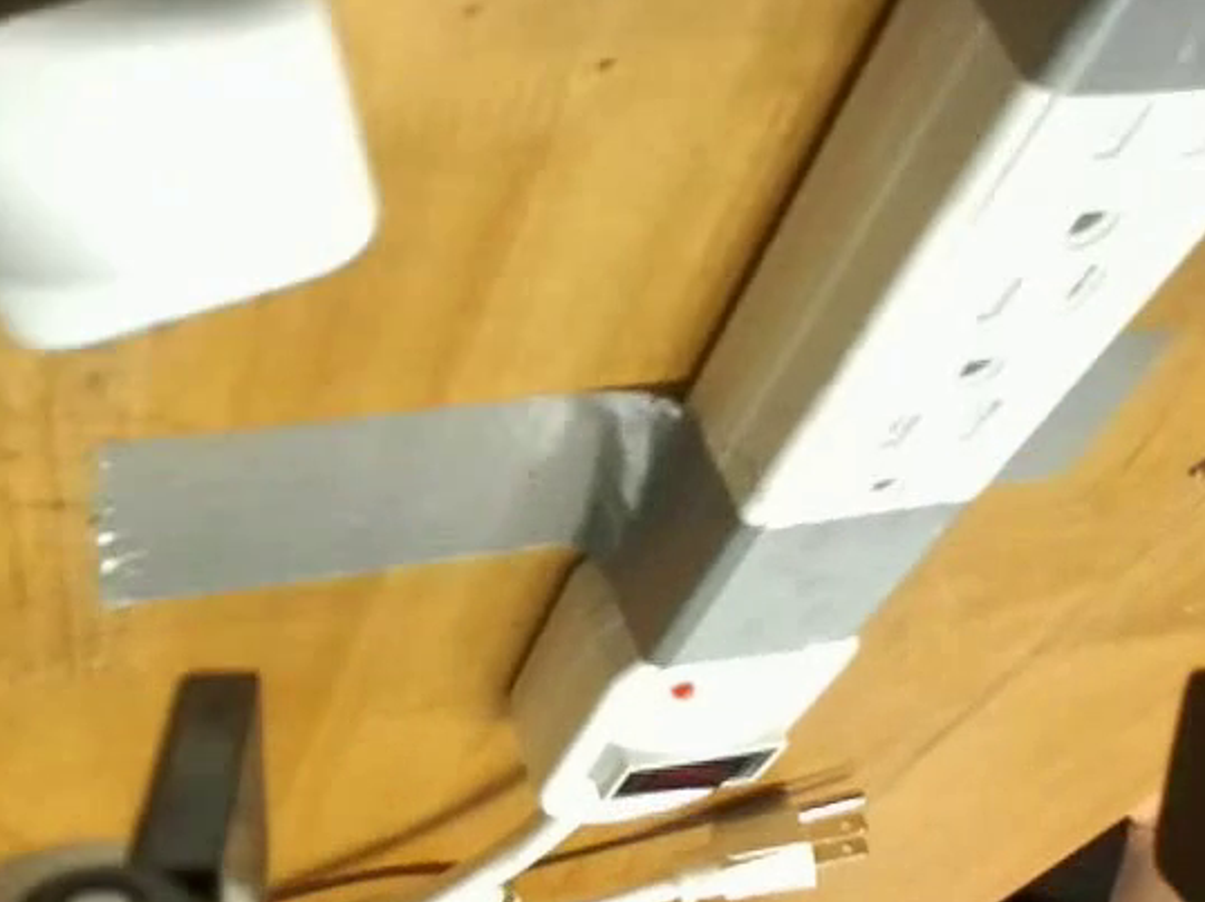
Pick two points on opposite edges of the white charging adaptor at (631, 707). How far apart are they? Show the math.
Physical size ≈ 5.4 cm
Edges: (518, 677), (782, 749)
Size in pixels = √((782 - 518)² + (749 - 677)²) = 274 px
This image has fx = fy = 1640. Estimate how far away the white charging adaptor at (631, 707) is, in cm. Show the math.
Depth = focal length × physical size / size in pixels = 1640 × 5.4 / 274 = 32.3 cm
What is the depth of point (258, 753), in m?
0.143
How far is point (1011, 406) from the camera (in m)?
0.235
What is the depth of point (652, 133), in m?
0.204
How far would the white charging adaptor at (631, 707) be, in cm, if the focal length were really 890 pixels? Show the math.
Depth = focal length × physical size / size in pixels = 890 × 5.4 / 274 = 17.5 cm
